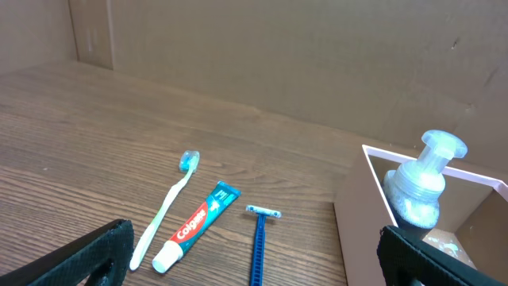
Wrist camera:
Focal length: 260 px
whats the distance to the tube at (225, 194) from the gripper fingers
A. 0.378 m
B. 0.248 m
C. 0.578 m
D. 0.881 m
B
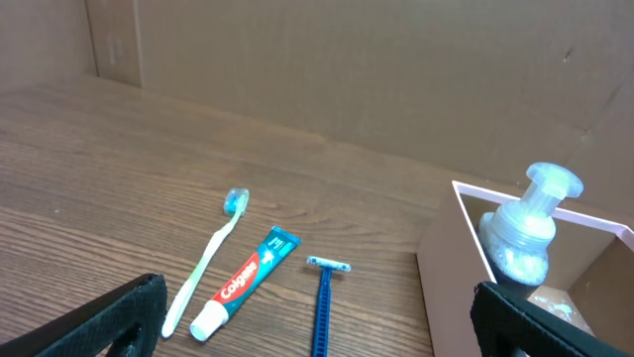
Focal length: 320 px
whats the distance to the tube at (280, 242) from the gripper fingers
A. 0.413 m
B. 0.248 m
B
